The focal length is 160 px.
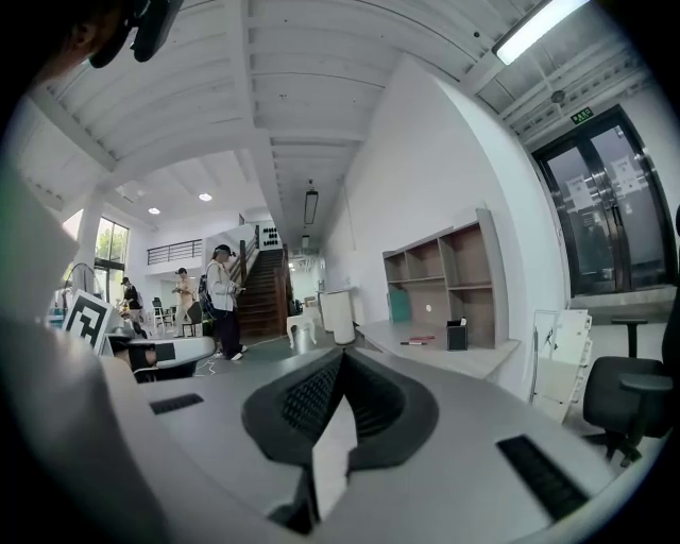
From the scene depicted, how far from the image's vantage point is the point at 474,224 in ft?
1.88

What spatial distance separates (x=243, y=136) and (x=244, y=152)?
1.08 m

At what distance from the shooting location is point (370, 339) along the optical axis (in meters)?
0.99

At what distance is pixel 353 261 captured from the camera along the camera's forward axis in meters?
2.51

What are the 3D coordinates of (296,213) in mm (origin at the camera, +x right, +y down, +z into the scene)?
(-1075, -1311, 3475)

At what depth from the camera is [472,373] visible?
39.9 cm

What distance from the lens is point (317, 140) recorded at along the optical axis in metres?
1.69

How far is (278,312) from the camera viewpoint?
279.5cm

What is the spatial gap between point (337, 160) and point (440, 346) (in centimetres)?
254.3

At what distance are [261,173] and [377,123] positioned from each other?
5.218 feet

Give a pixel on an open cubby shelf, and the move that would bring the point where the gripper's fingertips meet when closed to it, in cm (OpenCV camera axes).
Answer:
[446,271], offset (54.7, -4.5, 64.6)

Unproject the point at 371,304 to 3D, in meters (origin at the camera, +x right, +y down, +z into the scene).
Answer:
(0.357, 0.446, 2.019)

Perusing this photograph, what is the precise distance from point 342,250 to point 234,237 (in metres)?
3.33

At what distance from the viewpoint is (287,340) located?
95.63 inches

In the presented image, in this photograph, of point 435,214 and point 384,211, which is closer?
point 435,214

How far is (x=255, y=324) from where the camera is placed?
2997mm

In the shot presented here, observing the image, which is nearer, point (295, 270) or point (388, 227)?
point (388, 227)

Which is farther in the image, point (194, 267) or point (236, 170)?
point (194, 267)
